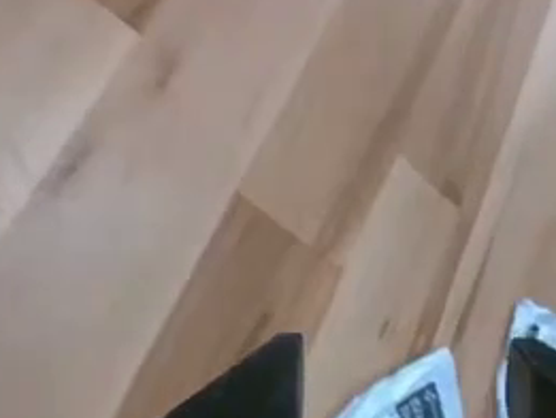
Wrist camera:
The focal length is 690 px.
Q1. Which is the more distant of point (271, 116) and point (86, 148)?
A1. Point (271, 116), I'd say.

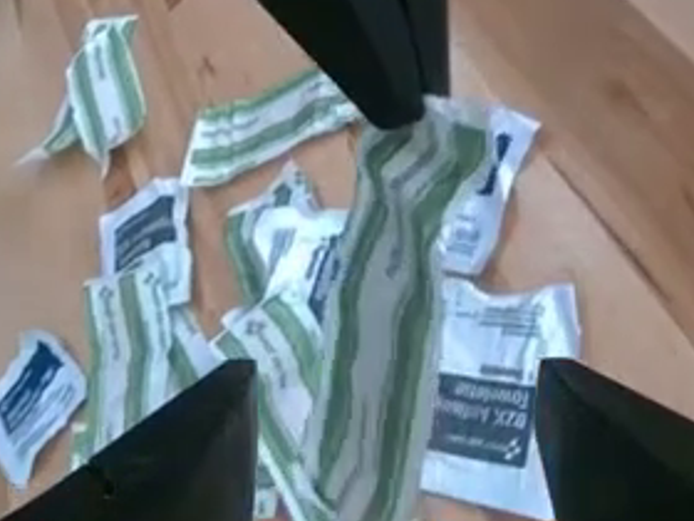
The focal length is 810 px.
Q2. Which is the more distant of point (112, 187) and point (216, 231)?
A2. Point (112, 187), I'd say.

